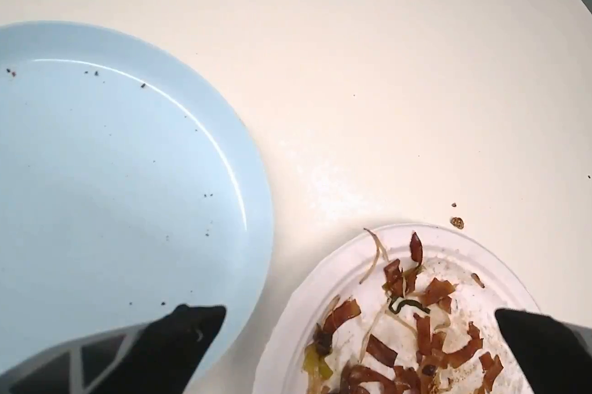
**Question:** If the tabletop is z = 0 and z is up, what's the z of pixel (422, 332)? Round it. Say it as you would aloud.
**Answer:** zero centimetres

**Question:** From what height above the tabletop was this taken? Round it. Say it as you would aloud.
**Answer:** twenty-three centimetres

